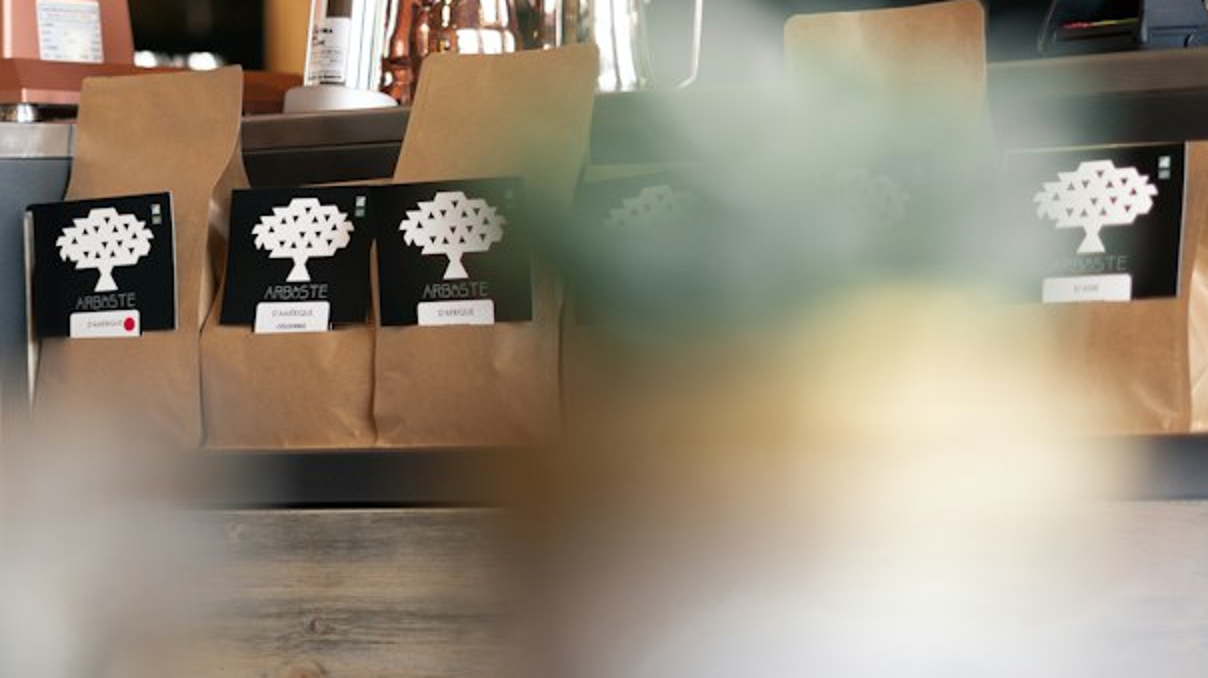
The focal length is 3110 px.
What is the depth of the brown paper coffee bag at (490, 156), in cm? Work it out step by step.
Endpoints: (498, 54), (452, 449)
Physical size ≈ 22.6 cm
Size in the image = √((498 − 452)² + (449 − 54)²) = 398 px
Distance = focal length × physical size / size in the image = 3110 × 22.6 / 398 = 176.6 cm
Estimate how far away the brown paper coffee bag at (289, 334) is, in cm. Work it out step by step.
Endpoints: (289, 188), (287, 451)
Physical size ≈ 15.3 cm
Size in the image = √((289 − 287)² + (451 − 188)²) = 263 px
Distance = focal length × physical size / size in the image = 3110 × 15.3 / 263 = 180.9 cm
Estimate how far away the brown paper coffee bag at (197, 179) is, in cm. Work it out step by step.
Endpoints: (171, 70), (113, 435)
Physical size ≈ 22.4 cm
Size in the image = √((171 − 113)² + (435 − 70)²) = 370 px
Distance = focal length × physical size / size in the image = 3110 × 22.4 / 370 = 188.3 cm
